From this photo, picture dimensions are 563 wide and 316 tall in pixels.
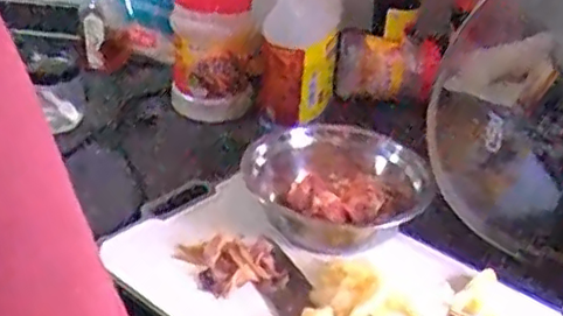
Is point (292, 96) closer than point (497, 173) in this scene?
No

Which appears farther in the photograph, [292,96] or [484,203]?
[292,96]

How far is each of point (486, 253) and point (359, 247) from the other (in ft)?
0.515

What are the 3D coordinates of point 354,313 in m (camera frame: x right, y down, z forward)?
(0.059, 0.126, 0.598)

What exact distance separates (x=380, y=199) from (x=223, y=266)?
178 mm

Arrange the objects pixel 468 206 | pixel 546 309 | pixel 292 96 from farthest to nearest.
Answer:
pixel 292 96 → pixel 468 206 → pixel 546 309

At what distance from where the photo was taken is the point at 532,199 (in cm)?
67.5

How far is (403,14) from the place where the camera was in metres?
0.916

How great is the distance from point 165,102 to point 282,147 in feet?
0.817

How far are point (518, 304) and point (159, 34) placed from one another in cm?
61.6

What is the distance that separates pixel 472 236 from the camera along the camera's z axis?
29.25 inches

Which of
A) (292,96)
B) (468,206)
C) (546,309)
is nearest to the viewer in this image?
(546,309)

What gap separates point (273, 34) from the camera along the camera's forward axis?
0.873 metres

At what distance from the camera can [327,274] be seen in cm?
66.3

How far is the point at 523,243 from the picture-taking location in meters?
0.706

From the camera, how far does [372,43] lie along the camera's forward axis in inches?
37.88

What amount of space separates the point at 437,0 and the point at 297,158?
27.2 centimetres

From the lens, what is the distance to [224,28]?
925mm

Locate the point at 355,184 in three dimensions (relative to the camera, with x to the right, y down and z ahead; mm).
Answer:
(77, 28, 757)

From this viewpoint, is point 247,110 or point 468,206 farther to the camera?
point 247,110

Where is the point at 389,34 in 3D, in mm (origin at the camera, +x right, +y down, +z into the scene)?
(142, -163, 959)

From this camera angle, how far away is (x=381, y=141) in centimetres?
74.7

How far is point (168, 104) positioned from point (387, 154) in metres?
0.331
